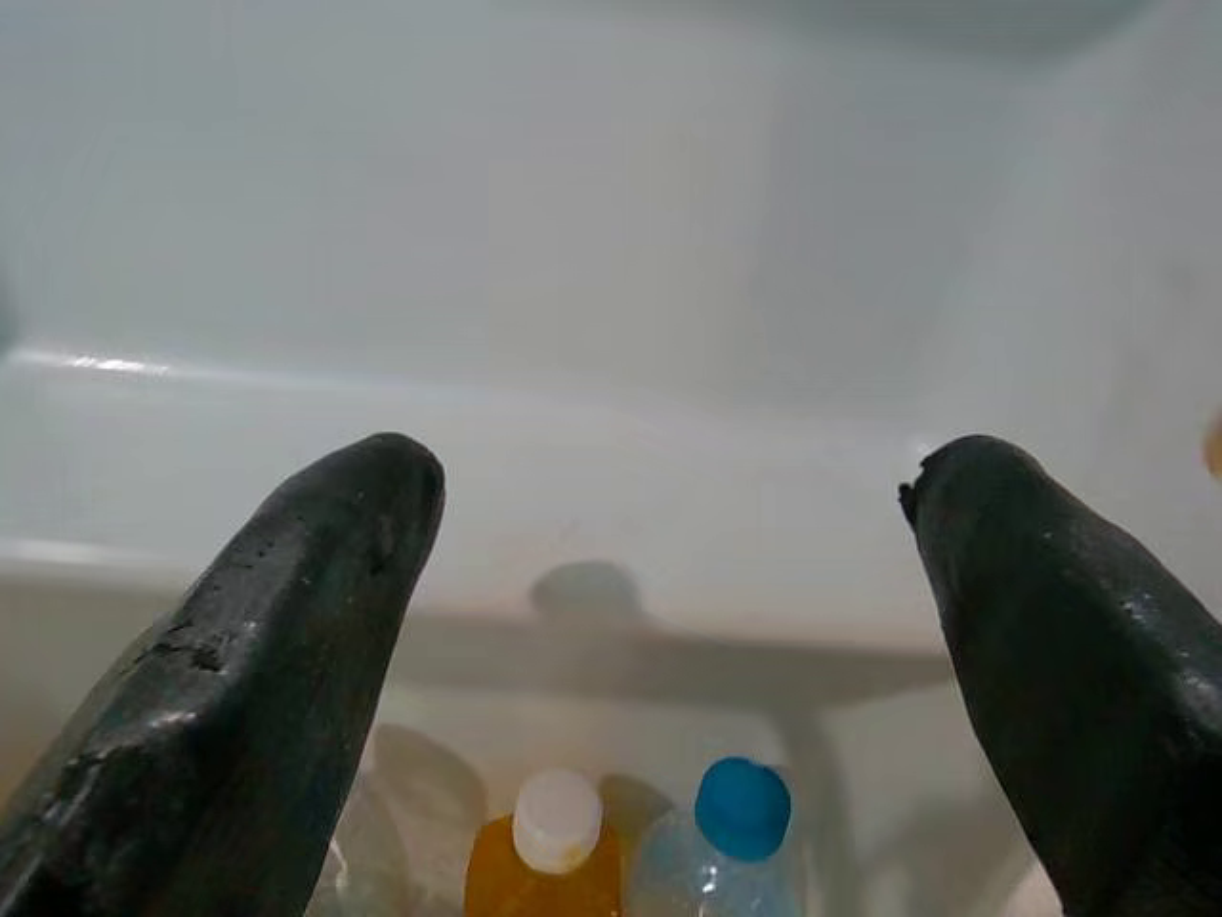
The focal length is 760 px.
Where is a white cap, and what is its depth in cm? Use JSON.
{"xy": [558, 816], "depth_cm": 25.5}
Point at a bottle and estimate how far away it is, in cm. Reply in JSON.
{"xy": [545, 860], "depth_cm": 25.6}
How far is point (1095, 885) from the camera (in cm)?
6.5
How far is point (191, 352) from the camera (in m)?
0.18
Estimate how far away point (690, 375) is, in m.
0.19
